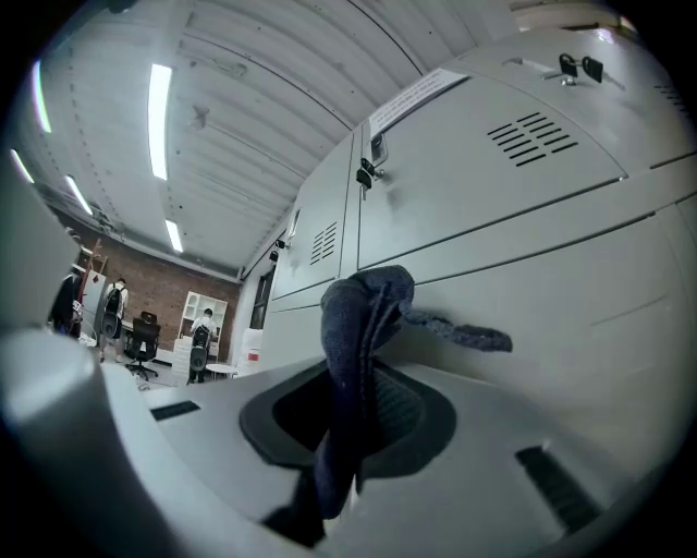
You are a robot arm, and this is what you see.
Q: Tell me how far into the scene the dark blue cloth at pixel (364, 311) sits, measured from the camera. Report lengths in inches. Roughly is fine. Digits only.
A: 4
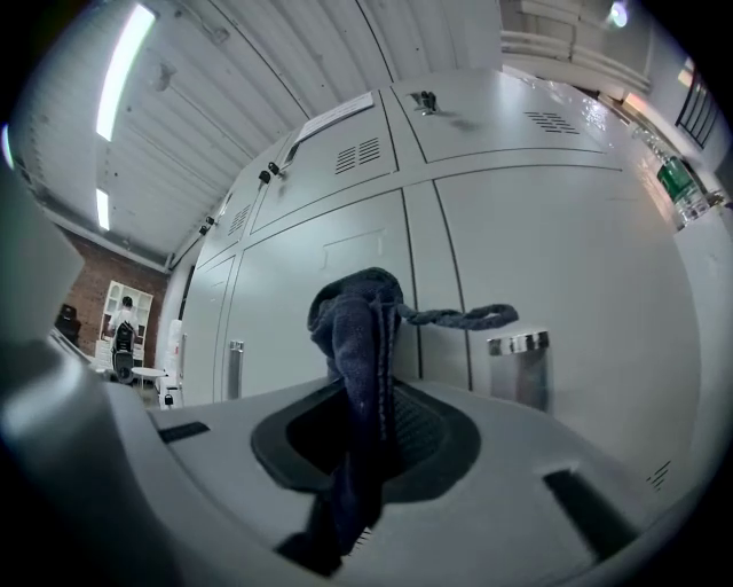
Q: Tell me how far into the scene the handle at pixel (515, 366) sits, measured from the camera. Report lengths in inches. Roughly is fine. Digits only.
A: 3
